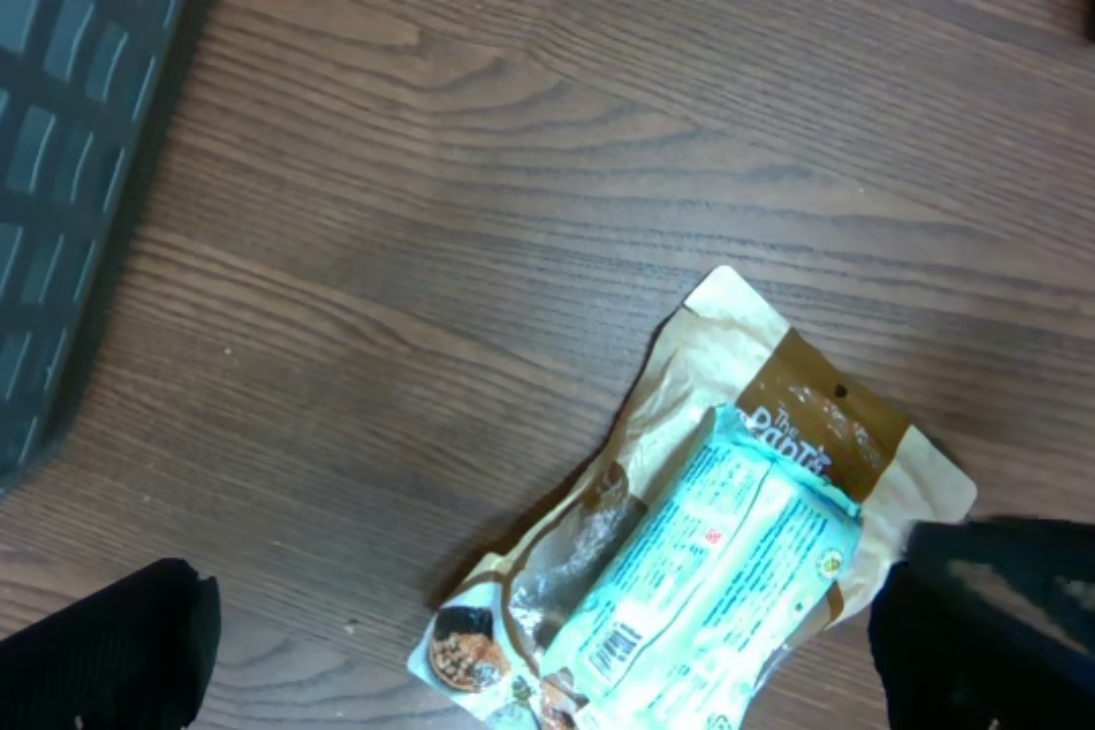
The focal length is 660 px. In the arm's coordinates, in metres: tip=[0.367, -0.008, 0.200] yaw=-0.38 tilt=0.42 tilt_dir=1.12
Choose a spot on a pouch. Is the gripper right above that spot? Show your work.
Pouch: at (722, 548)
Where the gripper would land: (506, 423)
Offset right in the image ≈ 0.083 m
Offset up in the image ≈ -0.041 m
Image right, in the arm's axes = (cos(yaw), sin(yaw)) = (cos(-0.38), sin(-0.38)) = (0.929, -0.371)
Image up, in the arm's axes = (-sin(yaw), cos(yaw)) = (0.371, 0.929)
Move = offset right × image right + offset up × image up = 0.083 × (0.929, -0.371) + (-0.041) × (0.371, 0.929) = (0.062, -0.069) m
Goal = tip + move = (0.367, -0.008) + (0.062, -0.069) = (0.429, -0.077) m
Distance to move = √(0.062² + (-0.069)²) = 0.093 m
Lined up (within 0.02 m)? 0.093 ≥ 0.02, so no
